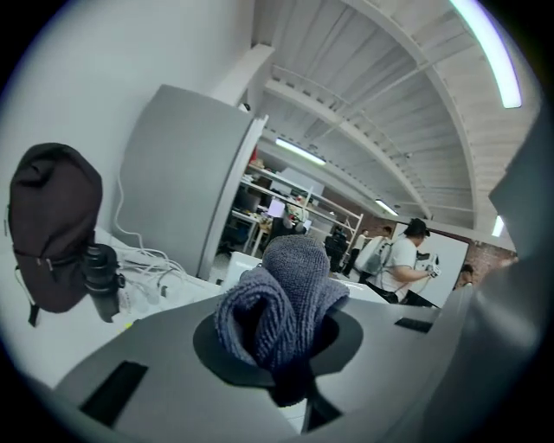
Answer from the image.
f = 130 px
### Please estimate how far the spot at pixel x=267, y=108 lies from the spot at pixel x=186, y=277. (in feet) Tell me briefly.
Roughly 9.9 ft.

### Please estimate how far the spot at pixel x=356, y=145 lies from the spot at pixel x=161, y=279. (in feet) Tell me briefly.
Roughly 10.9 ft.

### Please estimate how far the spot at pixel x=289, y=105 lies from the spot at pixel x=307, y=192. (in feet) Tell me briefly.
Roughly 6.9 ft.

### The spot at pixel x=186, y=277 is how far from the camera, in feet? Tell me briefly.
Close to 1.4 ft.

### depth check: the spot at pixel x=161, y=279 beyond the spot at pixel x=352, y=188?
no

